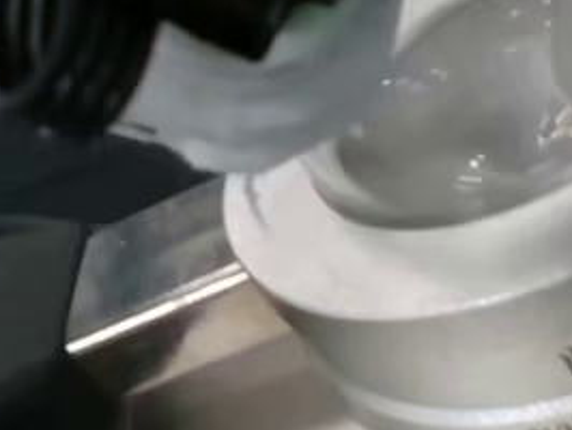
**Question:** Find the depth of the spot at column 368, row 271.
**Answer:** Relative to the camera, the spot at column 368, row 271 sits at a depth of 0.146 m.

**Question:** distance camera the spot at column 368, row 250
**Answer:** The distance from the camera to the spot at column 368, row 250 is 0.148 m.

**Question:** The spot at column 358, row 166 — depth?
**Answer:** The distance between the lens and the spot at column 358, row 166 is 0.158 m.

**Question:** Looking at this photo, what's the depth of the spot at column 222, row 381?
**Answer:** From the lens, the spot at column 222, row 381 is about 0.180 m away.

